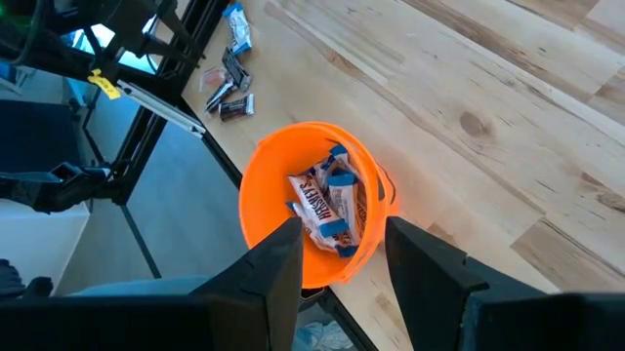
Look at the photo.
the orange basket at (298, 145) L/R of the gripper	Left
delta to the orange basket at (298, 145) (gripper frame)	Left by 0.032 m, then down by 0.032 m, then forward by 0.226 m
